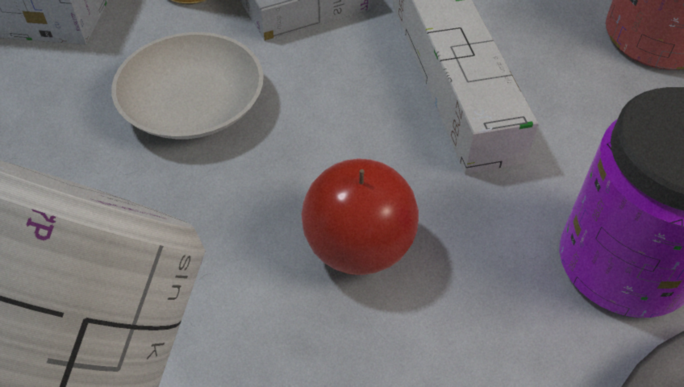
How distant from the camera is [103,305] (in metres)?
0.193

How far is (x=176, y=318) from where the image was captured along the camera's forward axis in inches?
8.69

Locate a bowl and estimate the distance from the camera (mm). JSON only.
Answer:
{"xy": [187, 85], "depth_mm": 535}

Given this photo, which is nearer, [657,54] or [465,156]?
[465,156]

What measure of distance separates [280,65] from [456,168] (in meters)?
0.162

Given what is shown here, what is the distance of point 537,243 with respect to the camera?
454mm

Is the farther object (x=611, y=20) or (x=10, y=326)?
(x=611, y=20)

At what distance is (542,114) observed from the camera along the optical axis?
524mm

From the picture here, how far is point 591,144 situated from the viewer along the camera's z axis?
1.659 feet

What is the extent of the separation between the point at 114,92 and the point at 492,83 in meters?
0.260

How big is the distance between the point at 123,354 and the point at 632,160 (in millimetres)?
256

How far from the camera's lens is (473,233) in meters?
0.459

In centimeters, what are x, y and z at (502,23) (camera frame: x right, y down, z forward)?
(13.0, -13.7, 58.7)

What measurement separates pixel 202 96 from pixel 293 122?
0.071 m

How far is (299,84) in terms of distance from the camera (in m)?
0.542

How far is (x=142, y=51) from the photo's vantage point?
531mm

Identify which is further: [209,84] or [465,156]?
[209,84]

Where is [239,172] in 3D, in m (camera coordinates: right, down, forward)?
(-0.069, -0.014, 0.489)
